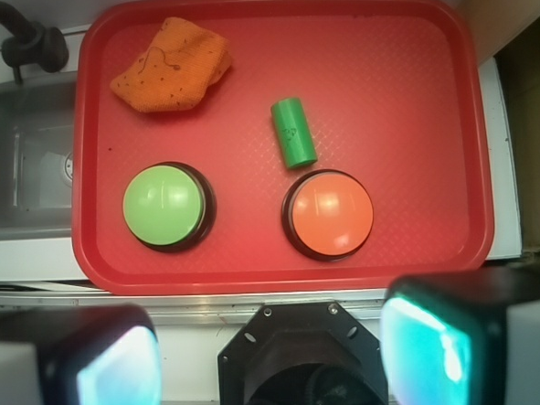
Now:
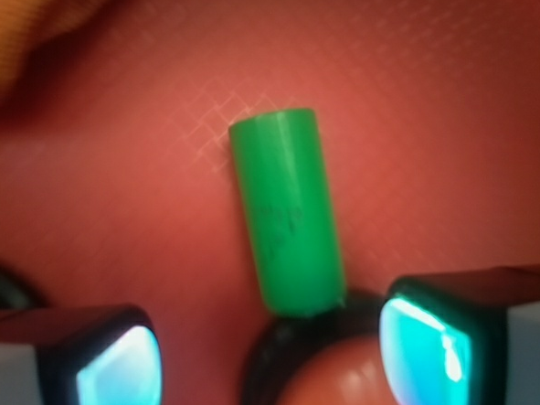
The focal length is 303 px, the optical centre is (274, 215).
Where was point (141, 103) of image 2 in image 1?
[238, 106]
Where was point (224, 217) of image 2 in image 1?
[270, 144]
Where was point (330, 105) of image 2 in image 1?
[308, 100]
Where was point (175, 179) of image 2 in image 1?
[251, 132]
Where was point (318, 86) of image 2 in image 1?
[303, 93]
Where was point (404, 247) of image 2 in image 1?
[347, 154]
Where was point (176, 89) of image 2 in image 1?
[250, 100]
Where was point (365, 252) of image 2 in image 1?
[329, 156]
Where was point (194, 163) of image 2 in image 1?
[257, 125]
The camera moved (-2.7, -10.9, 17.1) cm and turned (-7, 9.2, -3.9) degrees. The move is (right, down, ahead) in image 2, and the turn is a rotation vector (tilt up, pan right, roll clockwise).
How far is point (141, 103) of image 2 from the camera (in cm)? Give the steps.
In image 1: (238, 106)
Lens distortion: small
With the camera's turn undone = (238, 106) rotated by (7, -9.2, 3.9) degrees = (193, 53)
Parallax in x = 193 − 141 = 52 px
Pixels from centre = 193 − 274 = -81 px
Depth = (focal length × move right − pixels from centre × move ahead) / parallax = (303 × (-2.7) − (-81) × 17.1) / 52 = (-818.1 − (-1385.1)) / 52 = 567 / 52 = 10.9 cm
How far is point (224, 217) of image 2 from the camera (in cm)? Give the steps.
In image 1: (270, 144)
Lens distortion: small
With the camera's turn undone = (270, 144) rotated by (7, -9.2, 3.9) degrees = (226, 100)
Parallax in y = 100 − 217 = -117 px
Pixels from centre = 100 − 215 = -115 px
Depth = (focal length × move down − pixels from centre × move ahead) / parallax = (303 × (-10.9) − (-115) × 17.1) / (-117) = (-3302.7 − (-1966.5)) / (-117) = -1336.2 / (-117) = 11.4 cm
